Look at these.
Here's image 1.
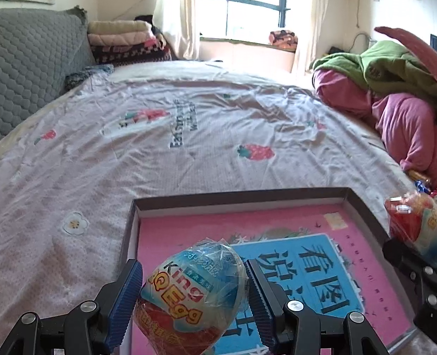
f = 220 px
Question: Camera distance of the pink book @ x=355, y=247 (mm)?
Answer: 226 mm

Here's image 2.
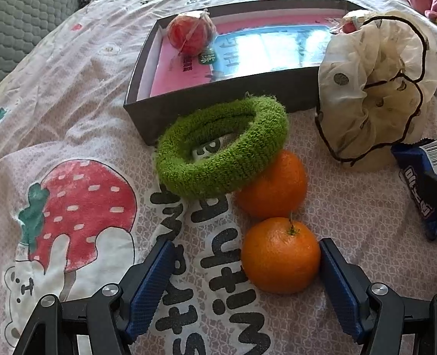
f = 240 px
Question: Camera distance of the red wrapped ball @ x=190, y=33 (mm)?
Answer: 194 mm

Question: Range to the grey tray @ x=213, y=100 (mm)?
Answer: 149 mm

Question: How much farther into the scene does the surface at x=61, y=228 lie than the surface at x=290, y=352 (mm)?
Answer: 48 mm

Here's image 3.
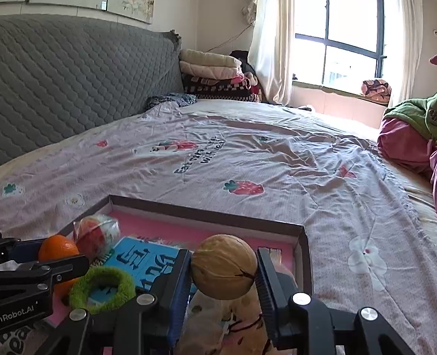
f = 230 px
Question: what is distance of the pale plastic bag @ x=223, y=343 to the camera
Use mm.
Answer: 128 mm

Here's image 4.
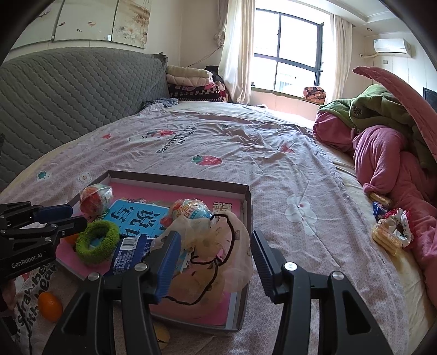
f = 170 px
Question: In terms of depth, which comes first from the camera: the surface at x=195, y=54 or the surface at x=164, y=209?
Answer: The surface at x=164, y=209

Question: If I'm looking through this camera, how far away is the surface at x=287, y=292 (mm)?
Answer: 61 mm

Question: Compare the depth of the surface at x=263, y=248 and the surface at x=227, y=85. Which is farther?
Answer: The surface at x=227, y=85

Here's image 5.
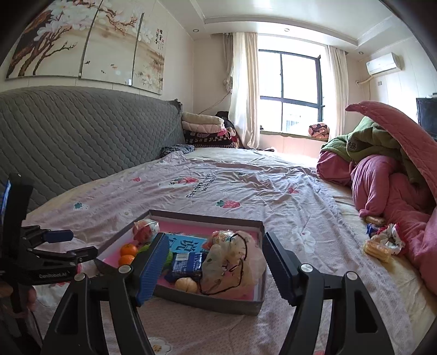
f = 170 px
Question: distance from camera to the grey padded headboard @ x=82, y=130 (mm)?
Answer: 637 mm

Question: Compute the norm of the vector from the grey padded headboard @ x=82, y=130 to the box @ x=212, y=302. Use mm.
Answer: 965 mm

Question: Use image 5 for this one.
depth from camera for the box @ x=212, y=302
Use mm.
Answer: 184 mm

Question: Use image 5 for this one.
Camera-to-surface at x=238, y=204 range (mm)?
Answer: 541 mm

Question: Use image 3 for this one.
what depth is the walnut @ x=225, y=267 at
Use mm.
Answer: 96 mm

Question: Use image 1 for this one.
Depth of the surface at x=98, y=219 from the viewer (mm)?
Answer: 230 mm

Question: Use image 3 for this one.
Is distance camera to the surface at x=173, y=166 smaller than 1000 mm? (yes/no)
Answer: Yes

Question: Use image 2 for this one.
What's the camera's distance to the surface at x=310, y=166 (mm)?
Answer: 139 mm

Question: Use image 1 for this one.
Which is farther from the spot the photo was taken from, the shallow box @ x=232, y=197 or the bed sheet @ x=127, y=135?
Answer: The bed sheet

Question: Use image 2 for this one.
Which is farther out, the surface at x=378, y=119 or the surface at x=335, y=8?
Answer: The surface at x=335, y=8

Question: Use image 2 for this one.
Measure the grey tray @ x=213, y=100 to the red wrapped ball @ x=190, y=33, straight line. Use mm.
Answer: 100 mm

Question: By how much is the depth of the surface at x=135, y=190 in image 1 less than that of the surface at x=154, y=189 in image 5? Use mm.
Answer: 335 mm

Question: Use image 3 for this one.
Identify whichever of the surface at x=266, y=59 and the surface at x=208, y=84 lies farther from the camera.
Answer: The surface at x=266, y=59

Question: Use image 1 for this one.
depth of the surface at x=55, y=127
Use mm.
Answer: 422 mm

